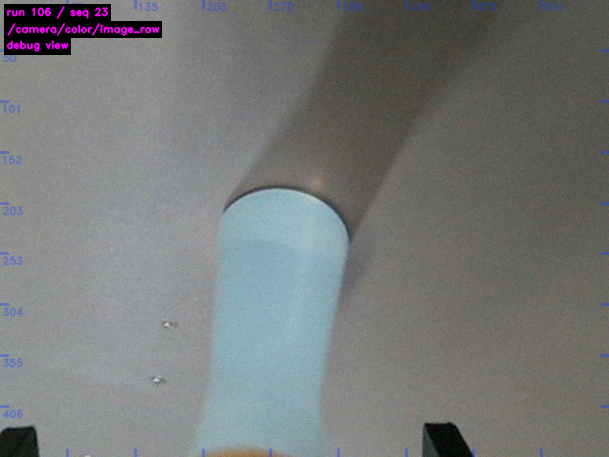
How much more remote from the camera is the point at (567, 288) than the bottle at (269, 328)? 0.086 m
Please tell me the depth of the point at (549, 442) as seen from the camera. 0.485 m
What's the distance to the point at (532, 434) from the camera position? 0.478 m
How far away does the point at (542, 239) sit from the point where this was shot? 0.348 m
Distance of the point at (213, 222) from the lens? 0.355 m
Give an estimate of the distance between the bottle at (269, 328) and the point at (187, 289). 0.122 m
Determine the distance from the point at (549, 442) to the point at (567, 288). 0.169 m
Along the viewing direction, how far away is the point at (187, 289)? 0.395 m
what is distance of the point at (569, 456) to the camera 0.496 m
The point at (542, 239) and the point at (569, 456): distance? 0.231 m
